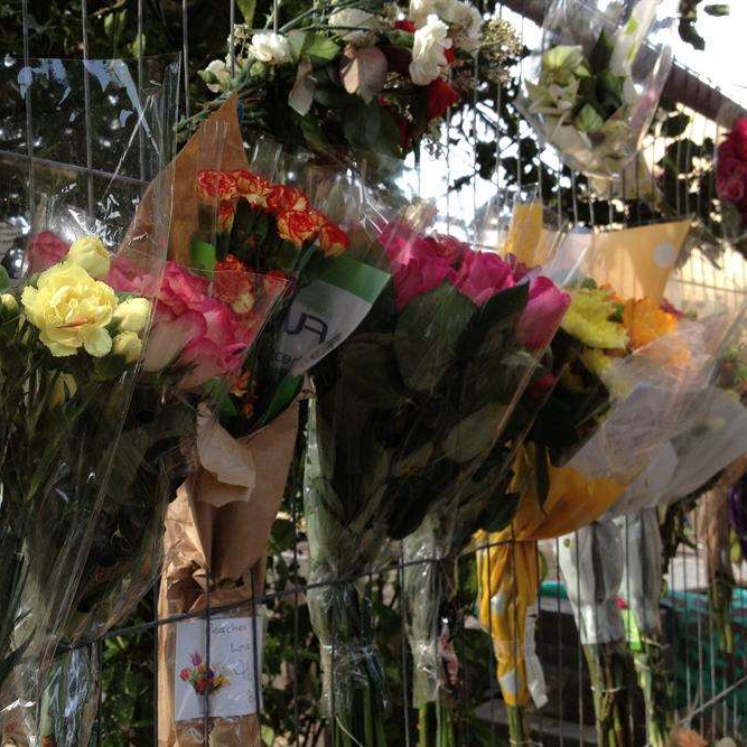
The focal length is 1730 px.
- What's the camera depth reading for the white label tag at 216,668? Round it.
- 1.4 m
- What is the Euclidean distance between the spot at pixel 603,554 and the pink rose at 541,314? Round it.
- 0.5 m
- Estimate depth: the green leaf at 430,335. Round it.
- 1.4 m
